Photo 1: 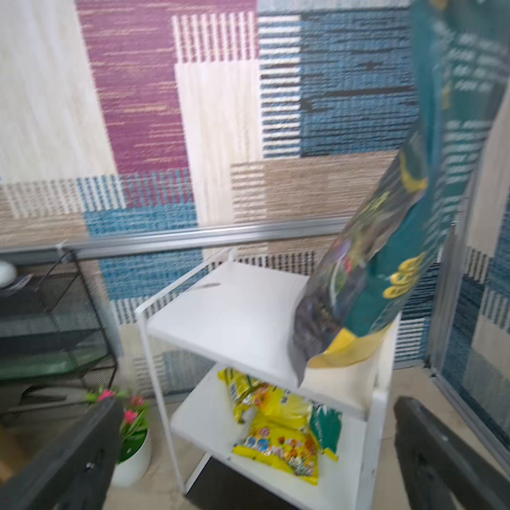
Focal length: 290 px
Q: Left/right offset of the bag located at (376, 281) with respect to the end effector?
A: Right: 7.7 centimeters.
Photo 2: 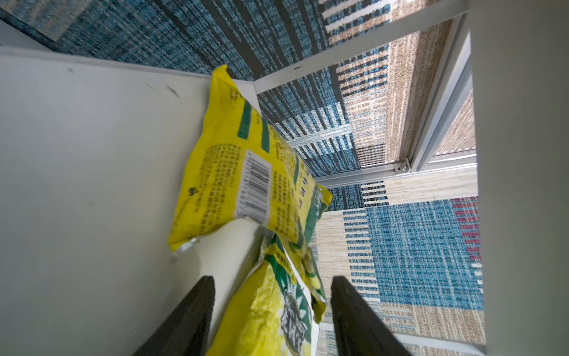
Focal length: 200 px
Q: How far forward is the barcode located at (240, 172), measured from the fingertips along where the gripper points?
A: Approx. 2.0 centimeters.
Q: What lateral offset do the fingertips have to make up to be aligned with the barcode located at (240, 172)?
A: Left: 1.6 centimeters.
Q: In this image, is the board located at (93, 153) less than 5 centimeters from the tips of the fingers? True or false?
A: False.
